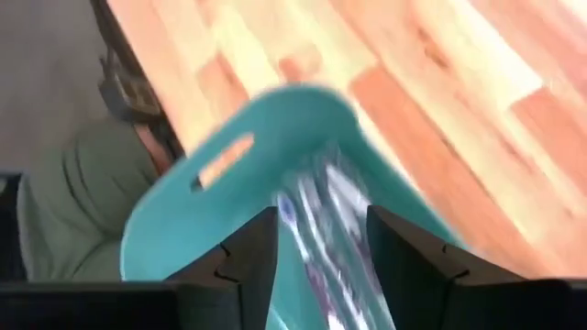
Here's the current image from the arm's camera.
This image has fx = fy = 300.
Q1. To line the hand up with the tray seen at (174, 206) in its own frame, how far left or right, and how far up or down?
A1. left: 101 mm / down: 48 mm

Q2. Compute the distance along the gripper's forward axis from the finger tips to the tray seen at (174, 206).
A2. 94 mm

